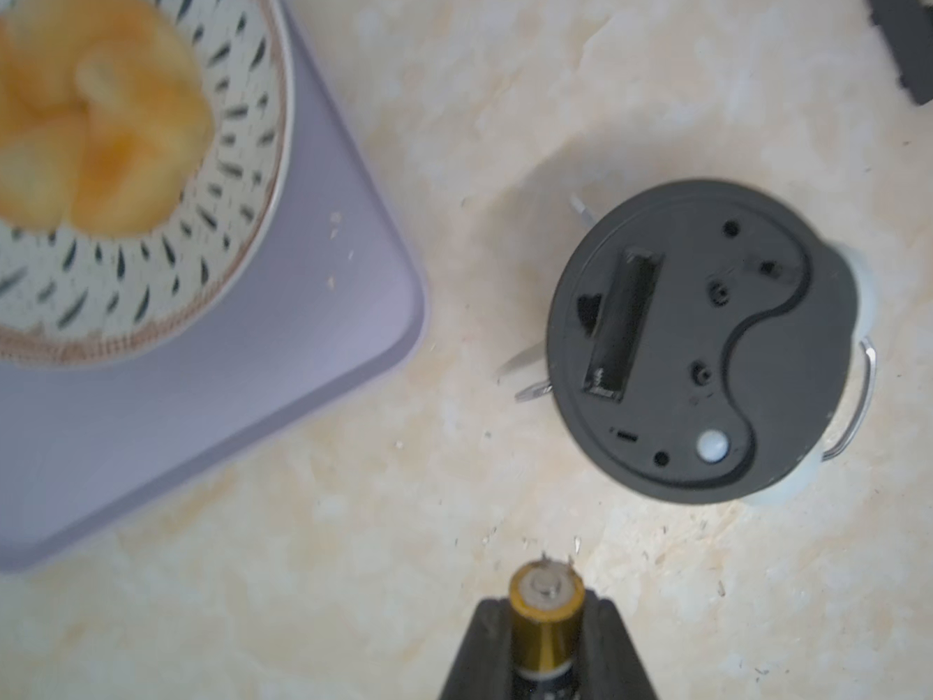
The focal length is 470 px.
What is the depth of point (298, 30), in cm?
20.9
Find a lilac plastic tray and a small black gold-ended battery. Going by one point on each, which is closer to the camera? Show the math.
Lilac plastic tray: pixel (28, 452), depth ≈ 22.4 cm
Small black gold-ended battery: pixel (545, 583), depth ≈ 8.3 cm
Compare the depths: 8.3 < 22.4
Answer: small black gold-ended battery
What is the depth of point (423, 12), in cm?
21.0
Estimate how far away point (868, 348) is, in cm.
22.4
